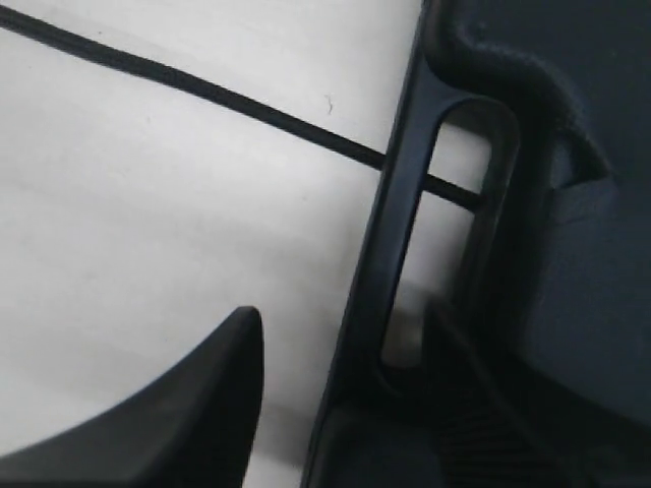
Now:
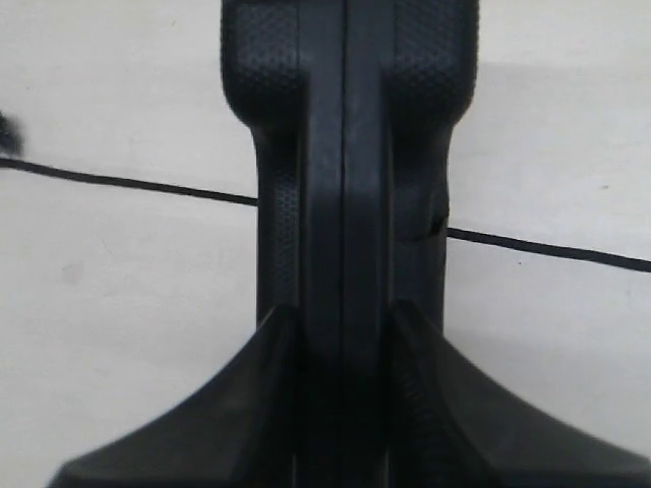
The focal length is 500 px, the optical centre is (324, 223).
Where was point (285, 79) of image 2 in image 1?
moved
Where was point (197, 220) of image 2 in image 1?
[180, 153]
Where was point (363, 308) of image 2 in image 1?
moved
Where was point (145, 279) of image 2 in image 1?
[58, 235]
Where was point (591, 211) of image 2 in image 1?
out of view
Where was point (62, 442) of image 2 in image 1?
out of view
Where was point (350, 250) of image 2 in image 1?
moved
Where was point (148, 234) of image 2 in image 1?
[78, 155]
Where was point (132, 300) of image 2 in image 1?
[24, 267]
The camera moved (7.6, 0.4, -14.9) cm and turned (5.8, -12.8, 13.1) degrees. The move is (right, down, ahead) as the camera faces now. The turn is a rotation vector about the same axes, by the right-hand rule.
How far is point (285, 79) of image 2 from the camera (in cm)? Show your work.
In image 1: it moved, so can't triangulate
Depth ≈ 11.1 cm
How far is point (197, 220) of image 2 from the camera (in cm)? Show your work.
In image 1: (180, 153)
Lens distortion: small
Without the rotation = (180, 153) rotated by (-5.8, 12.8, -13.1) degrees = (289, 226)
Shift in x = 289 − 197 = 92 px
Pixels from centre = 289 − 324 = -35 px
Depth = (focal length × move right − pixels from centre × move ahead) ÷ shift = (500 × 7.6 − (-35) × (-14.9)) ÷ 92 = (3800 − 521.5) ÷ 92 = 3278.5 ÷ 92 = 35.6 cm
